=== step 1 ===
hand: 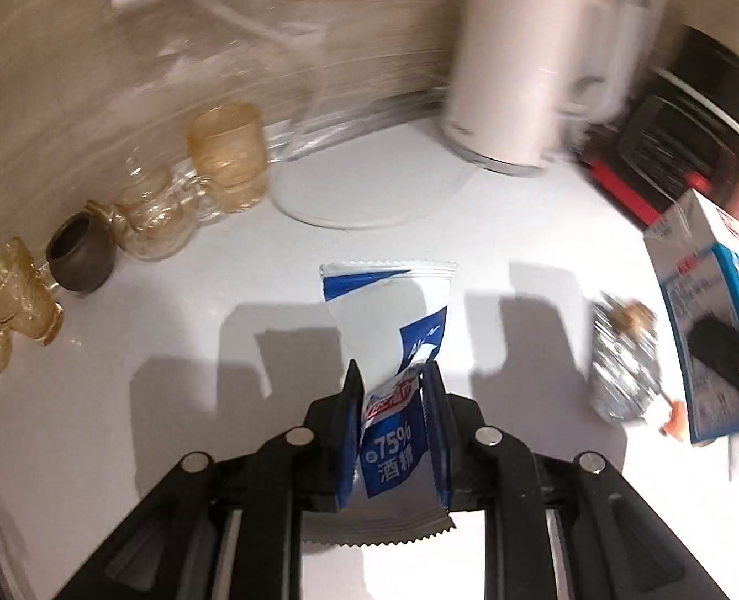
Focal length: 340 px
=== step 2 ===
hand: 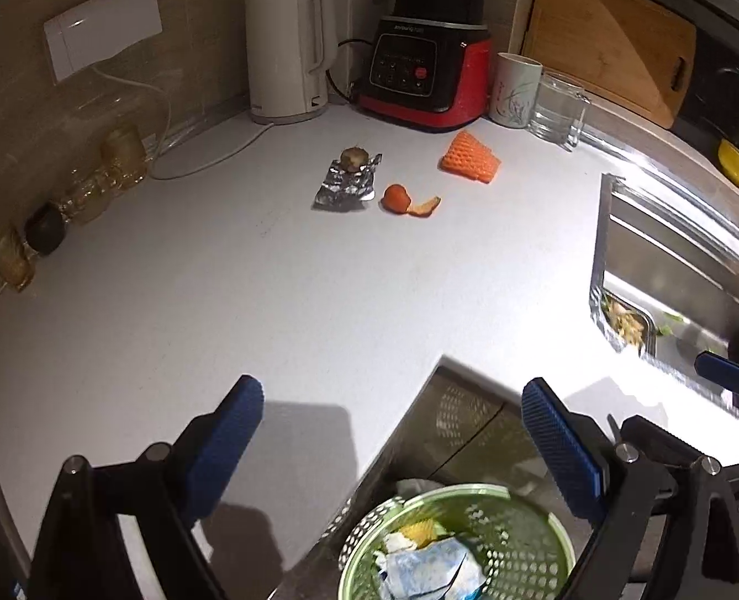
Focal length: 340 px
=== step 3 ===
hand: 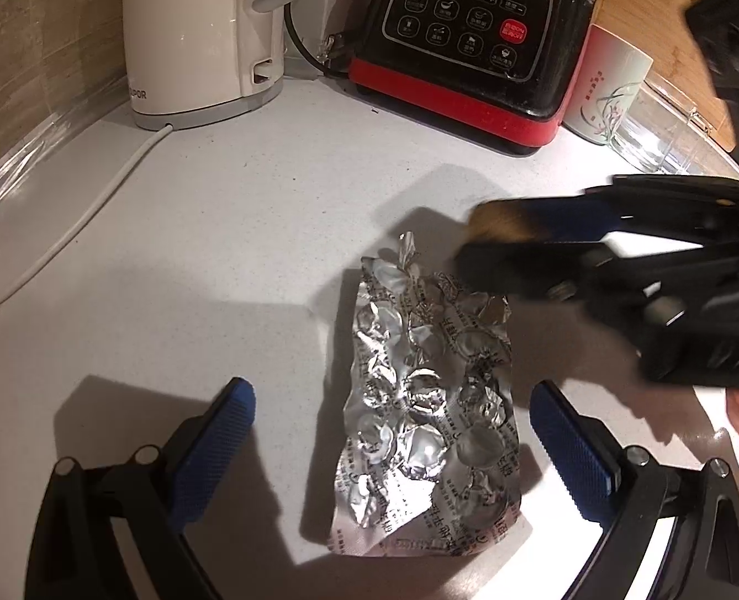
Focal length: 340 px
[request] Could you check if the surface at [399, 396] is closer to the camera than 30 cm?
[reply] yes
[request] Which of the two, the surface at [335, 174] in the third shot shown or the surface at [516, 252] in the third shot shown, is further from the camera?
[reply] Comparing the surface at [516, 252] in the third shot shown and the surface at [335, 174] in the third shot shown, the more distant object is the surface at [335, 174] in the third shot shown.
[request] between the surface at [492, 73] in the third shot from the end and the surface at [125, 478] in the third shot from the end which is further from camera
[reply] Ranking the surface at [492, 73] in the third shot from the end and the surface at [125, 478] in the third shot from the end by depth, the farther comes out as the surface at [492, 73] in the third shot from the end.
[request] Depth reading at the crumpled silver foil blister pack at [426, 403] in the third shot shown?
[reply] The distance between the camera and the crumpled silver foil blister pack at [426, 403] in the third shot shown comes out to 10.8 cm.
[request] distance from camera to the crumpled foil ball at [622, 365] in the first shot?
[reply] The depth of the crumpled foil ball at [622, 365] in the first shot is 20.7 cm.
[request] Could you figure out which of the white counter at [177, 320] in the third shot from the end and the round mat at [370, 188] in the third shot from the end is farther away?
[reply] Out of the white counter at [177, 320] in the third shot from the end and the round mat at [370, 188] in the third shot from the end, the one further from the camera is the round mat.
